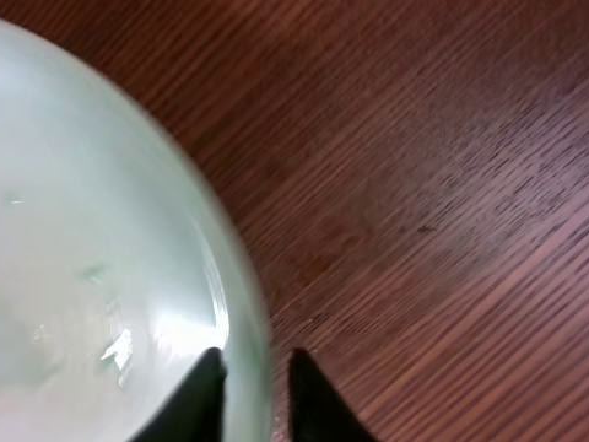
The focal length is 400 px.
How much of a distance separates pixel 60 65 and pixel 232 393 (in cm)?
13.4

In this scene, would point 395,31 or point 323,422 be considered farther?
point 395,31

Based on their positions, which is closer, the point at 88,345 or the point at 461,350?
the point at 88,345

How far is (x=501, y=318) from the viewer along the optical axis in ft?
0.540

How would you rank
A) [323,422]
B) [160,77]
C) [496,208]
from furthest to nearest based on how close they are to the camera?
1. [496,208]
2. [160,77]
3. [323,422]

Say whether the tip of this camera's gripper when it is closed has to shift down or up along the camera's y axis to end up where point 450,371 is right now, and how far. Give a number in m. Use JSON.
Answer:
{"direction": "down", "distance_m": 0.026}

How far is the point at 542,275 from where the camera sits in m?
0.163

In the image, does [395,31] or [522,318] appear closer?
[395,31]

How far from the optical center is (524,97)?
0.150 meters

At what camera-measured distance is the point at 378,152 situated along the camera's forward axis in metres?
0.145

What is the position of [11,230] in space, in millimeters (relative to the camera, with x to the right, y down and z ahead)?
(-102, 3, 133)

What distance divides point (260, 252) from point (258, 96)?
0.180ft

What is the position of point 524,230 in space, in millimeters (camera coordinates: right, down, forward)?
(86, 3, 158)

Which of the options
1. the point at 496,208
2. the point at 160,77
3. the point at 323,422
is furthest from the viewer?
the point at 496,208

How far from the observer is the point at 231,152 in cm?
13.7

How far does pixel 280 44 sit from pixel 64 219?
0.097 metres

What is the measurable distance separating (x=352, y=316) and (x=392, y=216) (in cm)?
4.0

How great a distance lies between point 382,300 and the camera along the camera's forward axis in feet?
0.508

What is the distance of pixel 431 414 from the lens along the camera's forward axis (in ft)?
0.547

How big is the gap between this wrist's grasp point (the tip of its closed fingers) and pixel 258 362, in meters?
0.063

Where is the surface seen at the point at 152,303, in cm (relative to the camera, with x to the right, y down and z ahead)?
(-5.3, 3.1, 14.4)

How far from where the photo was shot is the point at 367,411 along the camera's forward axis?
0.535 ft

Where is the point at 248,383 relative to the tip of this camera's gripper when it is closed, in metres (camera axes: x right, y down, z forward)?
(-0.009, 0.029, 0.059)

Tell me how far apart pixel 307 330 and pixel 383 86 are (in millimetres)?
93

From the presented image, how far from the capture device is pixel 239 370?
152 mm

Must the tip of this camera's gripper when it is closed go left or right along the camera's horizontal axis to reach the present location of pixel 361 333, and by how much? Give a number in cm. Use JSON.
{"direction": "right", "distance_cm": 3.5}

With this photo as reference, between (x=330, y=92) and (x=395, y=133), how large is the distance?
0.090ft
